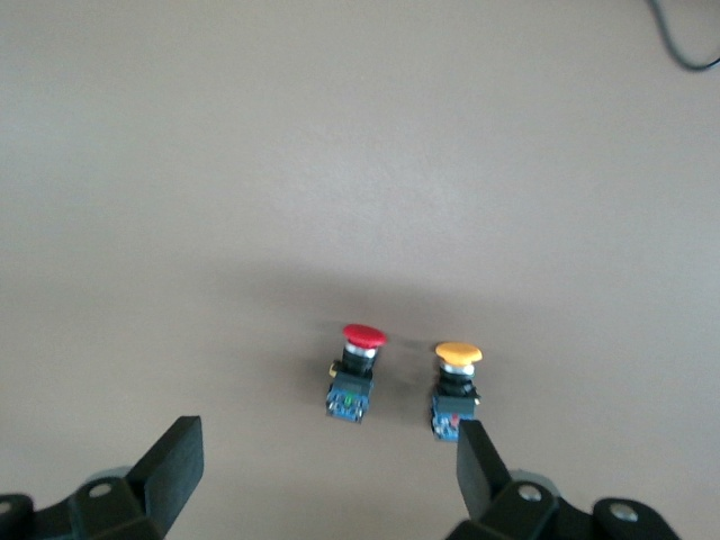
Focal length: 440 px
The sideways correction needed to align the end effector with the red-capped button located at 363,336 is 1.4 cm to the right.
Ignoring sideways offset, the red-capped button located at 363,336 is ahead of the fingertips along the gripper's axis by 20.0 cm.
